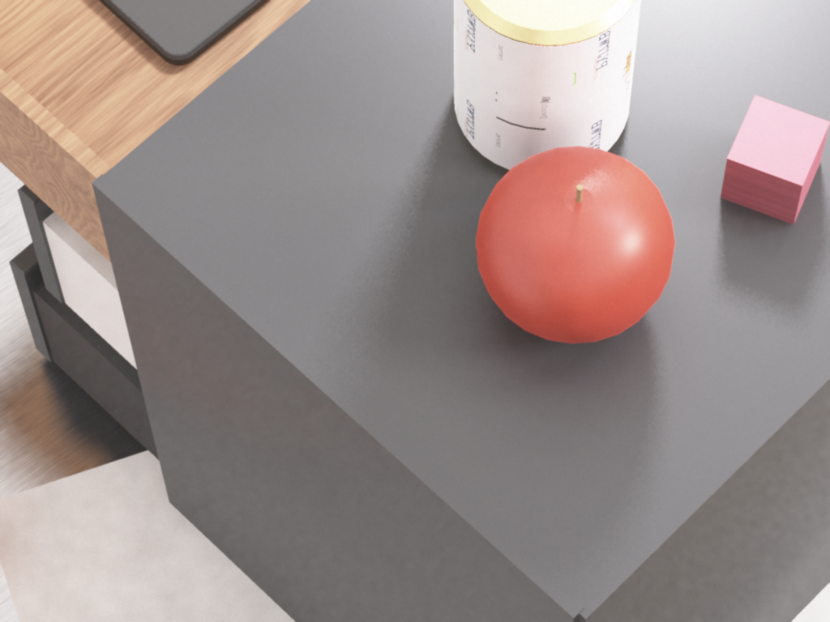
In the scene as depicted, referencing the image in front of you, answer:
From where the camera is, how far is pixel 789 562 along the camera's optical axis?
130.4cm

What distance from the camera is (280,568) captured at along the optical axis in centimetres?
136.7

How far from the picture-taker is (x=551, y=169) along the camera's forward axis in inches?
42.05

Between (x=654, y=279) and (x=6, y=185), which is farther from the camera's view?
(x=6, y=185)

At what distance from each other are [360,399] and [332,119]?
13.2 cm

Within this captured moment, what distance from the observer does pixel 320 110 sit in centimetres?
116.2

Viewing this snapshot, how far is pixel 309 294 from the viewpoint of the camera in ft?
3.684

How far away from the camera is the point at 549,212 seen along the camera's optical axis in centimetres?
105.7

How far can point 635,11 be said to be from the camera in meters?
1.070

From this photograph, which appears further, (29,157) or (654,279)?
(29,157)

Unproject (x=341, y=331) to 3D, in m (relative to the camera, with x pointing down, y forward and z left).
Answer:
(0.008, 1.115, 0.030)

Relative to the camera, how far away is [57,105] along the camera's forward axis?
1293 millimetres

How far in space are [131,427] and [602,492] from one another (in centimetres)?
43.6

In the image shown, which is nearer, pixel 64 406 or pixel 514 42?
pixel 514 42

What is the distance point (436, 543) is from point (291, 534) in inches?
7.42

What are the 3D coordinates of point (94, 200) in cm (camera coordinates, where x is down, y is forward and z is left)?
(-4.9, 120.7, 14.1)

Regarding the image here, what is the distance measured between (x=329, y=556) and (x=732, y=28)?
0.311m
